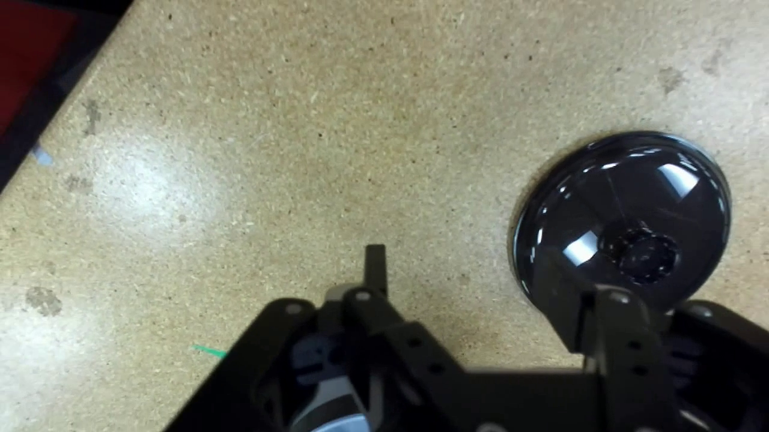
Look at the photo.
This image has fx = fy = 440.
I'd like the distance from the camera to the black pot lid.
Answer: 9.6 inches.
